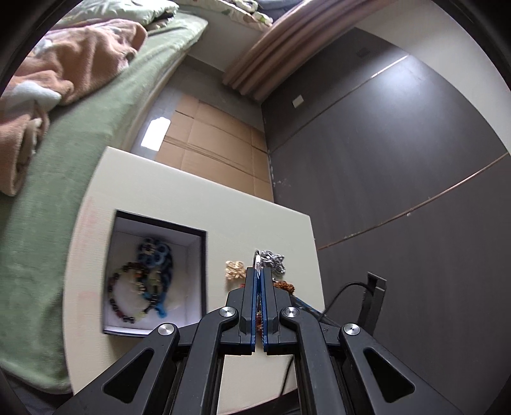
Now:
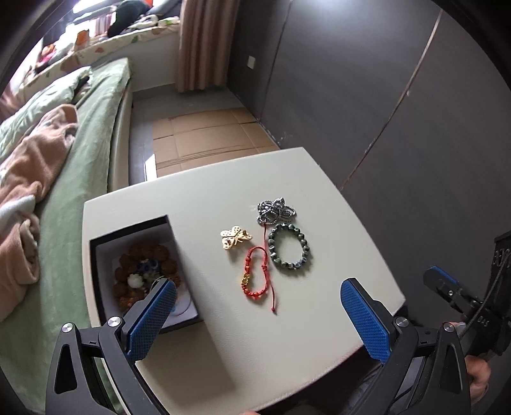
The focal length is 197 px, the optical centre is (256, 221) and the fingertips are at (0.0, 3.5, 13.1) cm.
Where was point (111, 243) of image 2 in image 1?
[134, 224]
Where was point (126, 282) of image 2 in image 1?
[127, 268]
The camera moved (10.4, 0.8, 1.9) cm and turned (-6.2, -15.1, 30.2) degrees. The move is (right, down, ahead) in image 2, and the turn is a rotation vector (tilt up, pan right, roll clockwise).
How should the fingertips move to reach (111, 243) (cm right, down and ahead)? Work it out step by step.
In image 1: (134, 224)
Lens distortion: too large to triangulate
Depth ≈ 18.1 cm
Right of the camera ≈ -16.8 cm
Down from the camera ≈ 2.5 cm
From the fingertips = (right, down, depth) - fingertips = (-16.8, 2.5, 18.1) - (0.0, 3.5, 13.1) = (-16.8, -1.0, 5.0) cm
Would closing now pinch that exact spot? no
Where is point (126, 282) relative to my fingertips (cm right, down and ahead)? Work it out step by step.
In image 1: (127, 268)
Lens distortion: too large to triangulate
Depth ≈ 18.4 cm
Right of the camera ≈ -15.2 cm
Down from the camera ≈ 7.0 cm
From the fingertips = (right, down, depth) - fingertips = (-15.2, 7.0, 18.4) - (0.0, 3.5, 13.1) = (-15.2, 3.5, 5.3) cm
Would closing now pinch that exact spot? no
